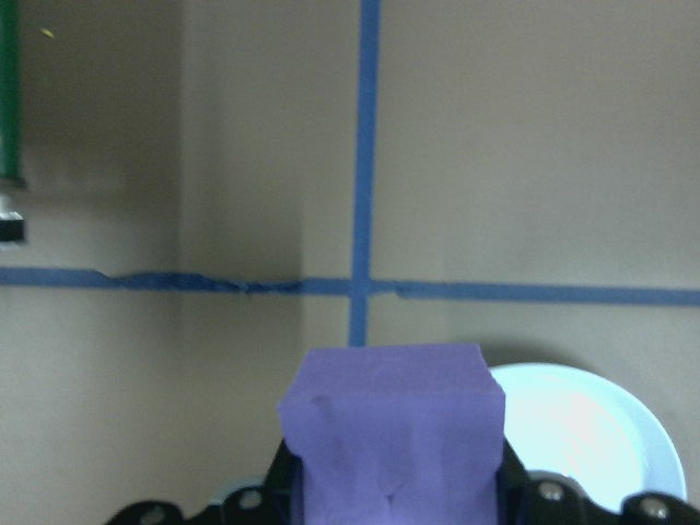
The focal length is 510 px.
Which is at less depth: the purple block @ <392, 433> or the pale blue plate @ <597, 427>? Answer: The purple block.
Which is at less depth: the point at <290, 68> or the point at <397, 394>? Answer: The point at <397, 394>.
Need depth of the point at <613, 251> from the camera. No need to be exact. Answer: About 28 centimeters.
does the point at <177, 47> sit further than 58 centimeters away from the lens Answer: No.
From this vantage point, how far off is the point at <278, 22>? No need to be exact. Answer: About 25 centimeters.
Work out how far the point at <164, 435> is from the camera's viewpoint. No need to be exact. Answer: About 28 centimeters.
Quick one: depth of the point at <398, 100>? No need to be exact. Answer: About 26 centimeters.
